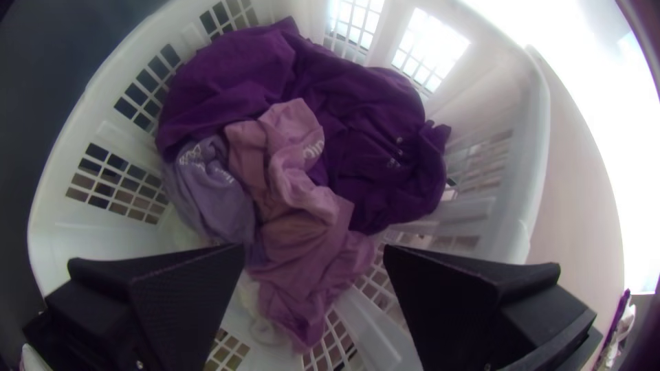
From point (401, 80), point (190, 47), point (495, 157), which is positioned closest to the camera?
point (495, 157)

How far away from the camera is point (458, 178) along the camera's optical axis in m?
0.26

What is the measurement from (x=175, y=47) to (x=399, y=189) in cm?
32.7

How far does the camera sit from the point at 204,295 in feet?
0.23

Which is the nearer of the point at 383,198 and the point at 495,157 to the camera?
the point at 495,157

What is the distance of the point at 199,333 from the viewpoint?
0.06m

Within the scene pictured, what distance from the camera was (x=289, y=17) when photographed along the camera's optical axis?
294mm

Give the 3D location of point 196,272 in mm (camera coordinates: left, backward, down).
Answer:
(37, -67, 27)

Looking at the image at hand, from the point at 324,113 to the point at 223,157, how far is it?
0.13 m

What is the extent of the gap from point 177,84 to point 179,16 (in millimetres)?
87

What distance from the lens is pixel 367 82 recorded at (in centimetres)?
26.7

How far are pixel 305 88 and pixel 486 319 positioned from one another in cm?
28.2

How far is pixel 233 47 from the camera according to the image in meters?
0.22

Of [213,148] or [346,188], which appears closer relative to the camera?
[213,148]

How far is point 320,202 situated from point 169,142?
6.73 inches

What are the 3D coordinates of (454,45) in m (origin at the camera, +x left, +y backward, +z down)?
(-0.173, -0.214, -0.178)

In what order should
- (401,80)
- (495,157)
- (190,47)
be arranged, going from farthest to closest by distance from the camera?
1. (401,80)
2. (190,47)
3. (495,157)

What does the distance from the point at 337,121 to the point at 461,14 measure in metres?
0.21

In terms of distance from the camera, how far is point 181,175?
0.680ft

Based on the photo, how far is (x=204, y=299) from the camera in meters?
0.07

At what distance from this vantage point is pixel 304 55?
26.6cm

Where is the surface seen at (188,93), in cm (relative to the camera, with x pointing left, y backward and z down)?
(13.4, -21.3, -10.3)

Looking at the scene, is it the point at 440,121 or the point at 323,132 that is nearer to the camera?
the point at 323,132
